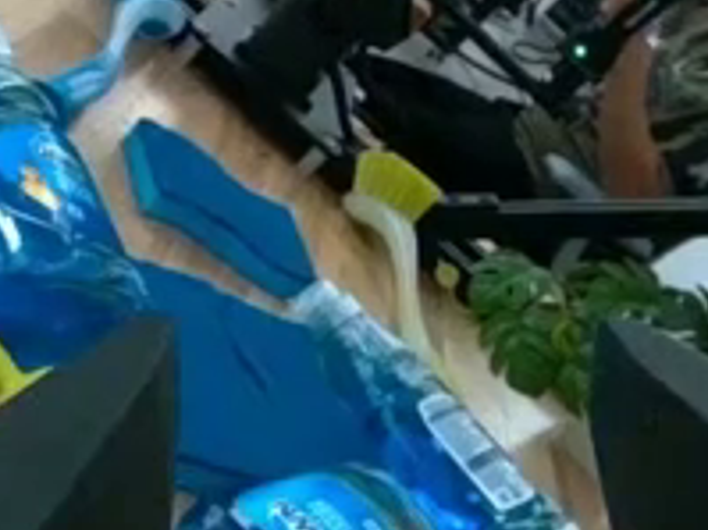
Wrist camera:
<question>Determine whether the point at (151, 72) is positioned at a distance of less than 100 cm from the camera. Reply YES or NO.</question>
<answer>YES.</answer>
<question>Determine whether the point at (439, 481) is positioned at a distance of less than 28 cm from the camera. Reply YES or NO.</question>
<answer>NO.</answer>
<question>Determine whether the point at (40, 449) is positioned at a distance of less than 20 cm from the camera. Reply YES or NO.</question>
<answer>YES.</answer>
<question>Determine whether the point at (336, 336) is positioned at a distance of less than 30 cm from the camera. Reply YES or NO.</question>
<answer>NO.</answer>
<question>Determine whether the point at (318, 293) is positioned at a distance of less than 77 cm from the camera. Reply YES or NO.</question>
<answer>YES.</answer>
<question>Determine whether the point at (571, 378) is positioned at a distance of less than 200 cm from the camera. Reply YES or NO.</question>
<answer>YES.</answer>
